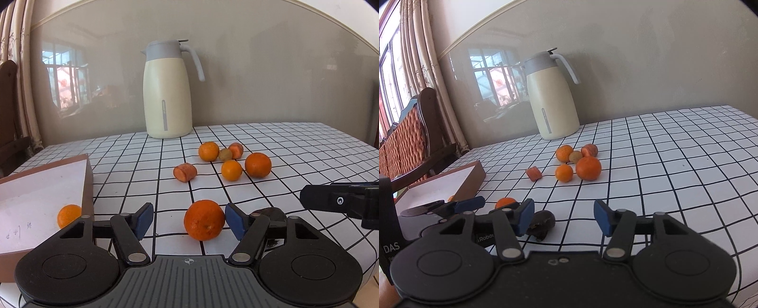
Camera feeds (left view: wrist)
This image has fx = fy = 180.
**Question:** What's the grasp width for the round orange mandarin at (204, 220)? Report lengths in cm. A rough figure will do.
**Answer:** about 4 centimetres

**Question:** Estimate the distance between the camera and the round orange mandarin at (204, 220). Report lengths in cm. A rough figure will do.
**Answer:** about 15 centimetres

